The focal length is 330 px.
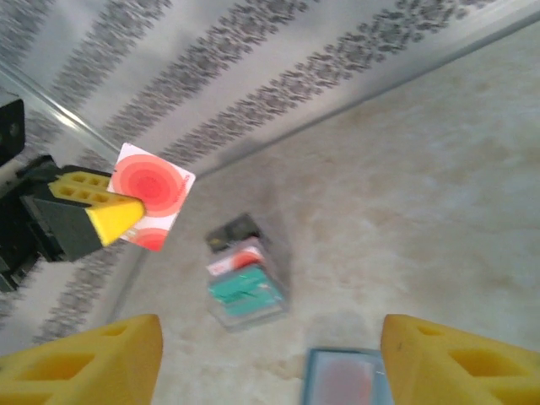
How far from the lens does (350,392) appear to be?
29.3 cm

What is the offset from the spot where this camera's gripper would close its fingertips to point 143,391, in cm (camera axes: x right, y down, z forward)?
(-3.2, 1.1, -1.1)

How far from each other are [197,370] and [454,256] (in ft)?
1.17

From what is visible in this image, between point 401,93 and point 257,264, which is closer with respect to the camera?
point 257,264

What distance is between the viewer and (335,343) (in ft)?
1.12

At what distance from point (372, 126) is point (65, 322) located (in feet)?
2.39

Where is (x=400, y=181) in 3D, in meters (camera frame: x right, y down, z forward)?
(0.161, -0.030, 0.409)

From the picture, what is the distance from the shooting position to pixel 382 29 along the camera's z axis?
49.3 cm

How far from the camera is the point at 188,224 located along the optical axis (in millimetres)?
743

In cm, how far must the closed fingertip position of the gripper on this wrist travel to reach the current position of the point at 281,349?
31.7

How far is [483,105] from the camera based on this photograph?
391mm

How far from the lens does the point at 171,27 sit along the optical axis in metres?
0.57

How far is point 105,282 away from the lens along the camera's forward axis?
786 mm

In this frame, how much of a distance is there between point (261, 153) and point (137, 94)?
0.970ft

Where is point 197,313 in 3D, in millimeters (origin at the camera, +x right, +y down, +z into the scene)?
(-115, 171, 529)

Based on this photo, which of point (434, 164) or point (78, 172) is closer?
point (78, 172)

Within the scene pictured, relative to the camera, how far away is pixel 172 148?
0.83 meters

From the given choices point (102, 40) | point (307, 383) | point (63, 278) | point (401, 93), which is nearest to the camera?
point (307, 383)

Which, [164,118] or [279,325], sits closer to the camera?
[279,325]

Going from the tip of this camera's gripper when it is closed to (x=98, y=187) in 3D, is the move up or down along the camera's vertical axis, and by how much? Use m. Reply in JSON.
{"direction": "up", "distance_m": 0.049}

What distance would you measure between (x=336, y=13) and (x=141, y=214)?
42.7cm

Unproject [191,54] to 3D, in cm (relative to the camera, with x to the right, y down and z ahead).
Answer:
(-14.5, -27.8, 60.6)

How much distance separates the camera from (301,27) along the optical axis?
1.705ft

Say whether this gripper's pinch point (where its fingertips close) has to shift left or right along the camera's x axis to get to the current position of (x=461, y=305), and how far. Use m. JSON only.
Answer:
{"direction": "right", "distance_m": 0.165}

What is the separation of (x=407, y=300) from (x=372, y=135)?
266mm

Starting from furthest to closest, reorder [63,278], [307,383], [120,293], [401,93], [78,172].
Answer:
[120,293] > [63,278] > [401,93] > [307,383] > [78,172]

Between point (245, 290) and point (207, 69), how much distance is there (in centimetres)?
42.5
